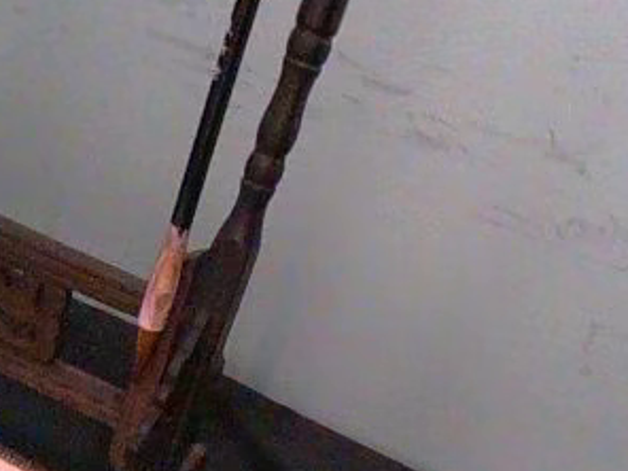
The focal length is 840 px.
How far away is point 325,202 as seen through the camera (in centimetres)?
43.4

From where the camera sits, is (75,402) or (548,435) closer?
(75,402)

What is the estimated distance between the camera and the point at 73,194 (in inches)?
18.95

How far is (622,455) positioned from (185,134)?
0.28 m

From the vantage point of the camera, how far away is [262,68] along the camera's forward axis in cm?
42.9

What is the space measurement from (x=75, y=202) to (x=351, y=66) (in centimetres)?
17.8

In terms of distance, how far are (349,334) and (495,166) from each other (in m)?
0.12

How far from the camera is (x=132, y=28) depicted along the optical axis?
0.45 m

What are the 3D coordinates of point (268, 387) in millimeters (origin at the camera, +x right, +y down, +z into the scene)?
(-26, 86, 470)

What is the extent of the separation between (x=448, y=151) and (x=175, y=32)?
0.494 ft

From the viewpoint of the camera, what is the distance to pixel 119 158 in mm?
466

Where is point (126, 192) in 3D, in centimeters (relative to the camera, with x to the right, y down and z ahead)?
(-10.2, -2.2, 47.0)

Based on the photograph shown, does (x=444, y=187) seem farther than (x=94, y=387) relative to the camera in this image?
Yes

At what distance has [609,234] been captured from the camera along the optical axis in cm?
39.0

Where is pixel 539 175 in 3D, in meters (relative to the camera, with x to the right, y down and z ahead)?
(0.107, -0.028, 0.394)

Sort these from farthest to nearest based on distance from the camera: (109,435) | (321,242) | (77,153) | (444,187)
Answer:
1. (77,153)
2. (321,242)
3. (444,187)
4. (109,435)

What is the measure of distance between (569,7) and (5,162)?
1.032 ft

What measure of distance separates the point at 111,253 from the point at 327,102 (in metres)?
0.15

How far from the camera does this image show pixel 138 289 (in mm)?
292

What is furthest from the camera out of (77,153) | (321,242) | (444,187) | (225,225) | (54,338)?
(77,153)

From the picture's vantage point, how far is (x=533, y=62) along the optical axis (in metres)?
0.38

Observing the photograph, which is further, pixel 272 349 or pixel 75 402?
pixel 272 349

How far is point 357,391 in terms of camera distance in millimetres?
451
